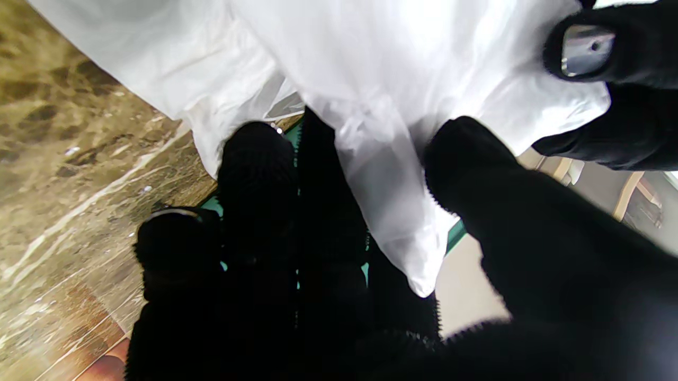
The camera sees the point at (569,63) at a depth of 0.088 metres.
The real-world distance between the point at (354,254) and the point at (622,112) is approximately 0.126 metres.
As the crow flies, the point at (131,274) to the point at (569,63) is 0.287 metres.
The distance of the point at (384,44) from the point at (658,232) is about 1.204 metres.
